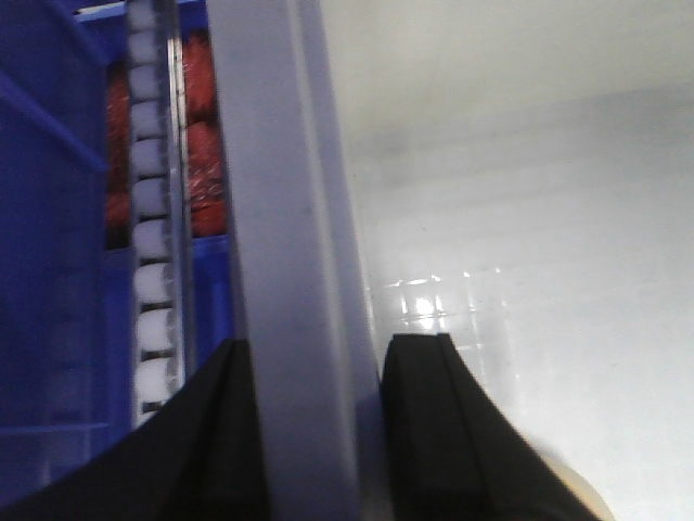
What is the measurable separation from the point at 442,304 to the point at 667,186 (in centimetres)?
14.5

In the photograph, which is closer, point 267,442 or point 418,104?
point 267,442

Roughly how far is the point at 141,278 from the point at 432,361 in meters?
0.339

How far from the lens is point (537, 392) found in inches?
11.53

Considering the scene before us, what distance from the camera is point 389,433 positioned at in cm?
9.6

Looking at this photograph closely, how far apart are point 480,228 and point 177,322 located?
22.6 cm

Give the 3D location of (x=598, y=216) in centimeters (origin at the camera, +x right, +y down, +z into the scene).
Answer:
(14.8, -1.1, 30.5)

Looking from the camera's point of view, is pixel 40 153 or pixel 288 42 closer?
pixel 288 42

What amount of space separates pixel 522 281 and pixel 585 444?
9.0cm

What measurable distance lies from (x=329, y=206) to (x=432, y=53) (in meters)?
0.162

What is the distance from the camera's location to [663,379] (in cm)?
29.2

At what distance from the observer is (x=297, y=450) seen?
0.281 ft

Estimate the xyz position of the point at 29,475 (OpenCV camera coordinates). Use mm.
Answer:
(-169, 134, 305)

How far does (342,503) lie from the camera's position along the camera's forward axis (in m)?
0.086

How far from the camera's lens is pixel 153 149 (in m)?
0.440

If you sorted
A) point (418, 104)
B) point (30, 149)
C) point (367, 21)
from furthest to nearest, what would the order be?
point (30, 149) → point (418, 104) → point (367, 21)

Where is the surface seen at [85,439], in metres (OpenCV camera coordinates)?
(-0.158, 0.129, 0.349)

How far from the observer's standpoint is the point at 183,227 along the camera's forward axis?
16.61 inches

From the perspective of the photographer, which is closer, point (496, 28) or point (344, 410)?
point (344, 410)

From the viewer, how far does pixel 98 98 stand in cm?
42.8

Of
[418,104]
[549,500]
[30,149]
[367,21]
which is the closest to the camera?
[549,500]

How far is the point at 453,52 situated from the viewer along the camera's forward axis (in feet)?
0.786
